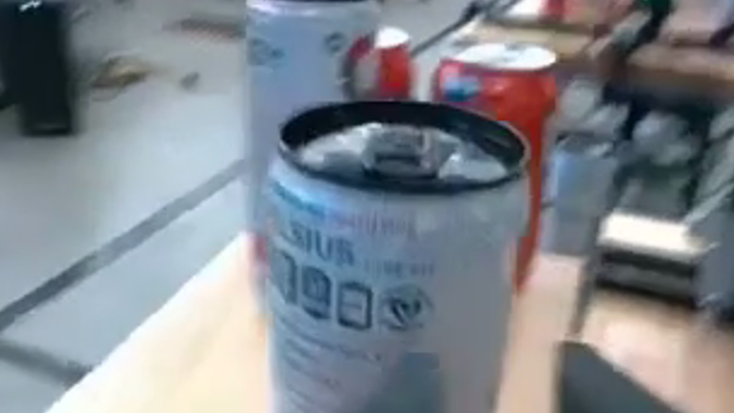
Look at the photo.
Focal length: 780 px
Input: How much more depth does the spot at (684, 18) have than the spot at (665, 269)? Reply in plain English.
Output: 104.9 centimeters.
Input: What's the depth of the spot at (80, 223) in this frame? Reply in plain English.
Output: Roughly 260.6 centimeters from the viewpoint.
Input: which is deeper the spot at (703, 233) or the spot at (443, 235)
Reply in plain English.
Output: The spot at (703, 233), it's more distant.
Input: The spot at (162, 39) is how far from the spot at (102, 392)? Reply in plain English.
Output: Approximately 455.5 centimeters.
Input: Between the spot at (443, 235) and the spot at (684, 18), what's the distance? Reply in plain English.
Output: ~182.3 centimeters
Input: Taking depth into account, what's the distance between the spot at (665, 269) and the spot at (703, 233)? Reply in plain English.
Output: Roughly 8.6 centimeters in a straight line.
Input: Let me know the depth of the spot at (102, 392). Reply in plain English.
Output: Looks like 32.8 centimeters.
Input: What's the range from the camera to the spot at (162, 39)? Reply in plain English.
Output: Around 463.7 centimeters.
